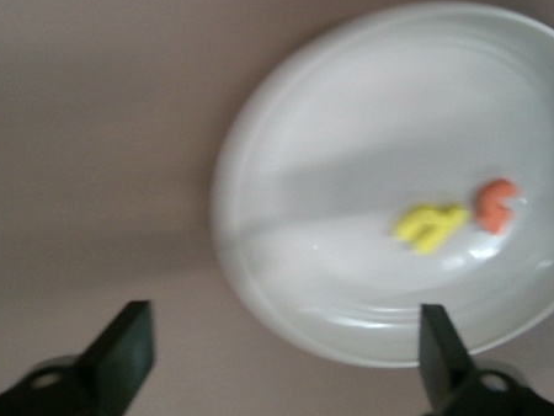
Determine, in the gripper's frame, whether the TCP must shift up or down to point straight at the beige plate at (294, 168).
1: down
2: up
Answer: 2
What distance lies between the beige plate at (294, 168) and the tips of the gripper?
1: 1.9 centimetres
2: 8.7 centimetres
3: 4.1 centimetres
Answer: 2
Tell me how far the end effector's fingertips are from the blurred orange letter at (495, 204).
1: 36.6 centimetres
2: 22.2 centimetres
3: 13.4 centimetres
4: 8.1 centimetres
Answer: 3
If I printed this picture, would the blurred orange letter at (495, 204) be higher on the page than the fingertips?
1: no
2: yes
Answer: 2
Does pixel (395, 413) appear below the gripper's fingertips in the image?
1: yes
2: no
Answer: 1
